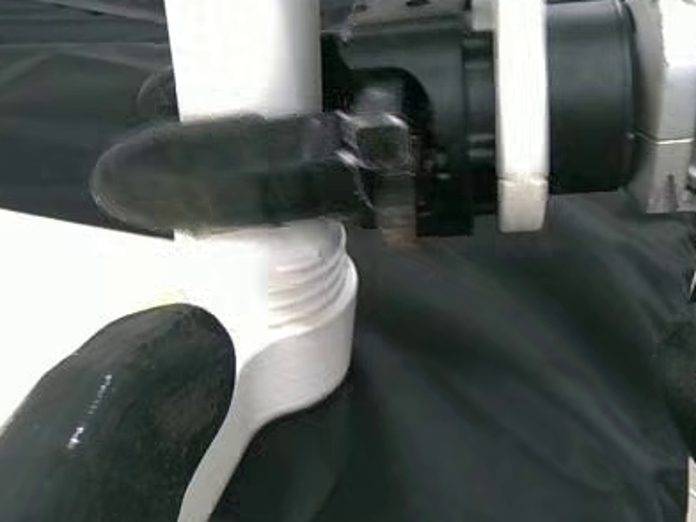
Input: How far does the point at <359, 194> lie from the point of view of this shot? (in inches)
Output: Seen from the camera, the point at <359, 194> lies at a depth of 5.5 inches.
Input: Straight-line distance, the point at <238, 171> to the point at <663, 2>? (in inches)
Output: The point at <663, 2> lies at a distance from the point at <238, 171> of about 3.7 inches.
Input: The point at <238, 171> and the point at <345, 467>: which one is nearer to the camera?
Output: When the point at <238, 171> and the point at <345, 467> are compared by distance to the camera, the closer is the point at <238, 171>.
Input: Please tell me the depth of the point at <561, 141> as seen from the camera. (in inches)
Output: The distance between the lens and the point at <561, 141> is 5.9 inches.
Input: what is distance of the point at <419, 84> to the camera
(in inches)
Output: The z-distance from the camera to the point at <419, 84> is 5.8 inches.
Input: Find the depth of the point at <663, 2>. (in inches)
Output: The distance between the lens and the point at <663, 2> is 5.7 inches.
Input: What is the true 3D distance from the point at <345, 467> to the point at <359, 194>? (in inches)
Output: The point at <359, 194> lies at a distance from the point at <345, 467> of about 3.1 inches.
